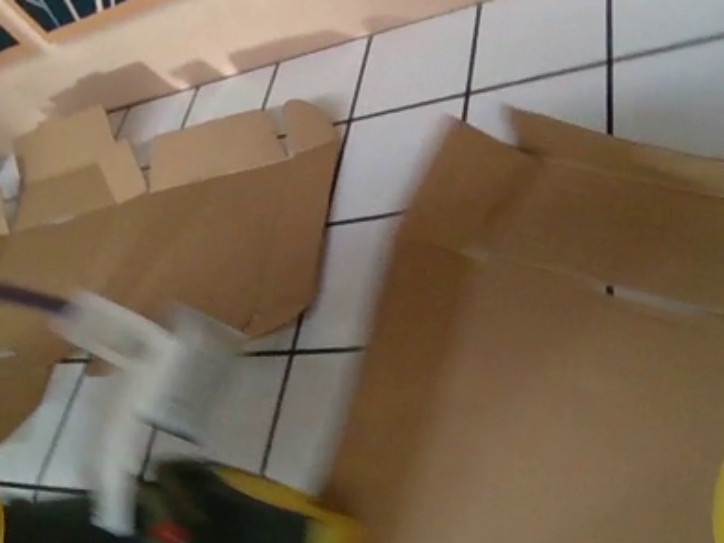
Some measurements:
The photo places the spot at pixel (353, 471) at a depth of 32 centimetres.
In the real scene, the spot at pixel (224, 440) and the spot at pixel (17, 95) are separated by 53 centimetres, point to point.
The camera sees the spot at pixel (65, 93) at a depth of 77 centimetres.
Taking the spot at pixel (597, 475) as the reference, the spot at pixel (224, 440) is farther away by 15 centimetres.
The spot at pixel (383, 95) sits 57 centimetres from the camera.
The spot at pixel (17, 95) and the spot at pixel (174, 167) differ in depth, and the closer of them is the spot at pixel (174, 167).
Measured point to point, the spot at pixel (65, 93) and the spot at pixel (597, 475) are 68 centimetres apart.
